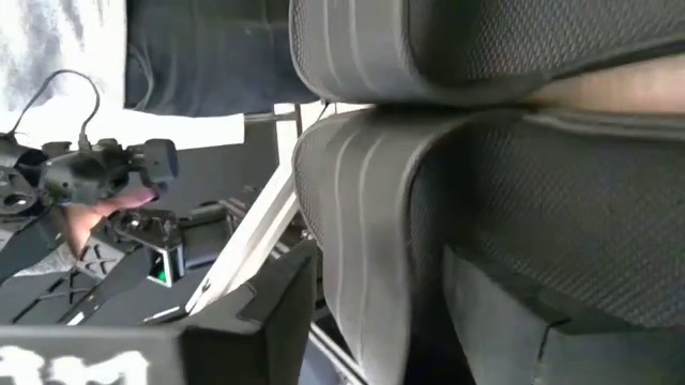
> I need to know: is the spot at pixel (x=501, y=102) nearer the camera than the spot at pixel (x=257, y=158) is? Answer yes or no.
yes
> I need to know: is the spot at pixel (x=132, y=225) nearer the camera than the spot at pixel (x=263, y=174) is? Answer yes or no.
yes
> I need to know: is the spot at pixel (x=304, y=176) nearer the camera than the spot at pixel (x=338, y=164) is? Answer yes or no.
no
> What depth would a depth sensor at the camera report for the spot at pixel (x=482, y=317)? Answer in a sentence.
The estimated depth of the spot at pixel (x=482, y=317) from the camera is 0.078 m.
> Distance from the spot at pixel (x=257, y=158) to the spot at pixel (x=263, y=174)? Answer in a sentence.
The straight-line distance between the spot at pixel (x=263, y=174) and the spot at pixel (x=257, y=158) is 0.106 m.
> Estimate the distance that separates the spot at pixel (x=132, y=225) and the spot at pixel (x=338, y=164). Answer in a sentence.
The Euclidean distance from the spot at pixel (x=132, y=225) to the spot at pixel (x=338, y=164) measures 0.320 m.
